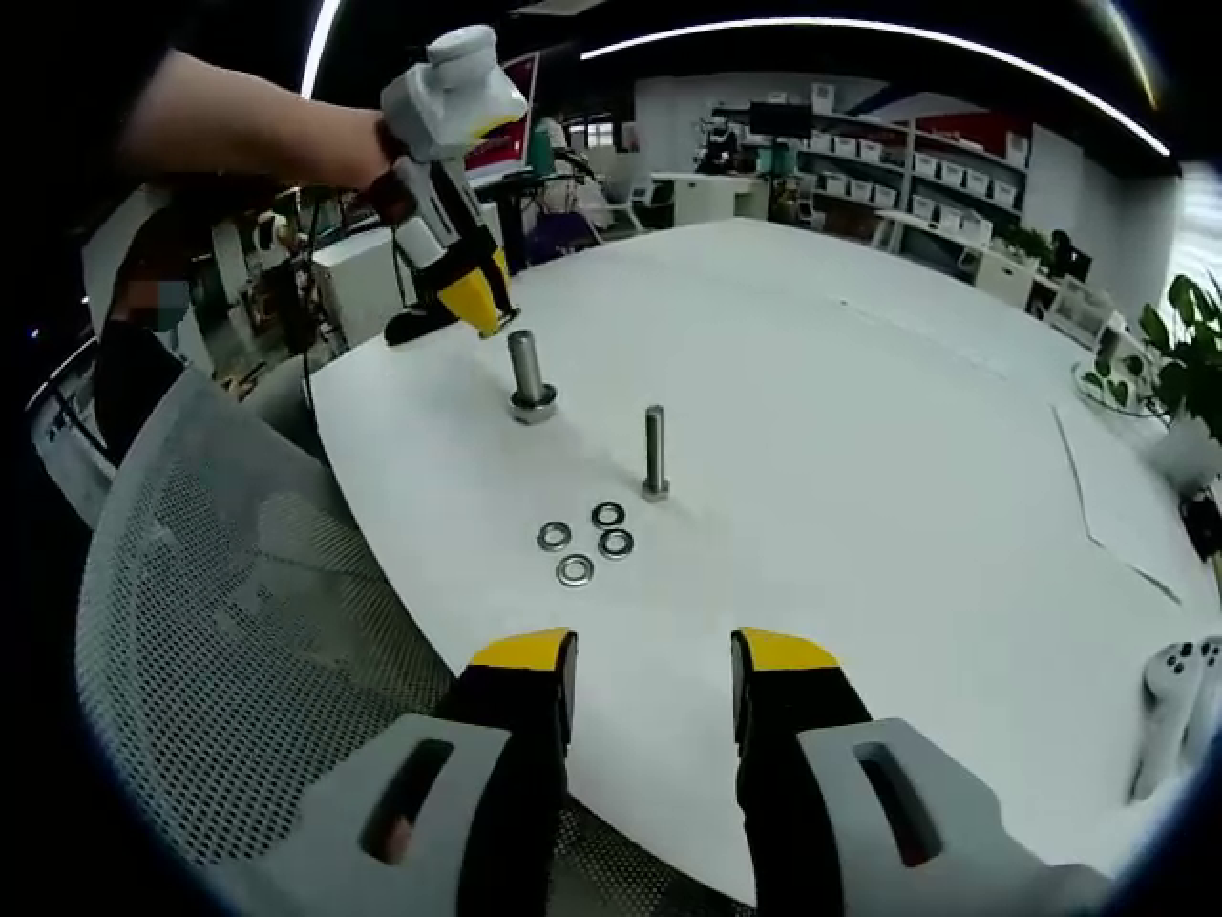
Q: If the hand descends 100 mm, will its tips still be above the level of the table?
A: No.
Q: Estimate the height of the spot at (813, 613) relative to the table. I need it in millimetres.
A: 0 mm.
